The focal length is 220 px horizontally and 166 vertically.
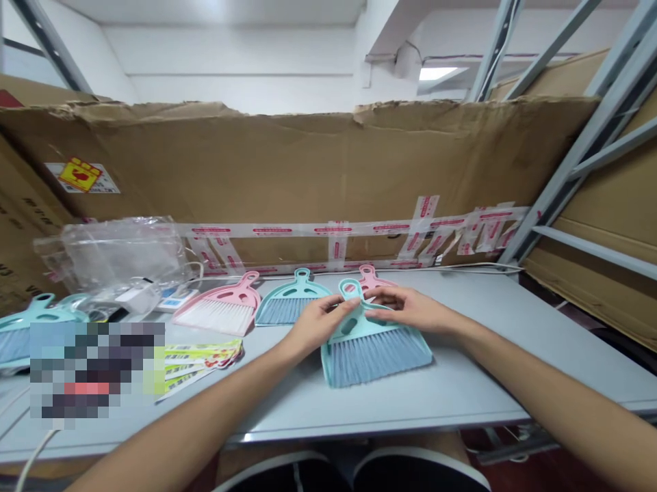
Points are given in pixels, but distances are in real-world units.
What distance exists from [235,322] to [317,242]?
28.2 cm

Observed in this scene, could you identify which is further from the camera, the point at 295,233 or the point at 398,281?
the point at 398,281

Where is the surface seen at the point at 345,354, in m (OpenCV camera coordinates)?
(0.027, 0.226, 0.339)

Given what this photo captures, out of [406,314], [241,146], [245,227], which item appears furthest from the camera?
[245,227]

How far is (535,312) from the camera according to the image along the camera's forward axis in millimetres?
460

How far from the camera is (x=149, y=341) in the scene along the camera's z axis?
413 millimetres

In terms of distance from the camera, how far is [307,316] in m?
0.340

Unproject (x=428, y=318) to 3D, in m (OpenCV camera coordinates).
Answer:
(0.150, 0.144, 0.324)

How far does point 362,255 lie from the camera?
22.66 inches

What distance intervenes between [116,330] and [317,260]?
0.417 m

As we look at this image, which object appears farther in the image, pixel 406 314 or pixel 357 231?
pixel 357 231

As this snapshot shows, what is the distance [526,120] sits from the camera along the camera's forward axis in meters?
0.376

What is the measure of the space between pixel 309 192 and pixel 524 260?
62.6 centimetres

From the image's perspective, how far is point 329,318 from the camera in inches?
12.69

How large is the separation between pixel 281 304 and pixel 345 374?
22.0 cm

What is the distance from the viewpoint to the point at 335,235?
494 mm

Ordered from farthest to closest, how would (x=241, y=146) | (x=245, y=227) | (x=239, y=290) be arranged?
(x=239, y=290) → (x=245, y=227) → (x=241, y=146)

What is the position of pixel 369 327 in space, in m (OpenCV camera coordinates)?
(0.068, 0.180, 0.358)

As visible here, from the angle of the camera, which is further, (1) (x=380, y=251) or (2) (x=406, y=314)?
(1) (x=380, y=251)

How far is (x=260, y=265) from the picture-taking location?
1.945 ft

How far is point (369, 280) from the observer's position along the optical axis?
1.778 feet

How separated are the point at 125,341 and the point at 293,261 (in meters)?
0.370

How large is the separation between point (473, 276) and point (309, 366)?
1.636 ft
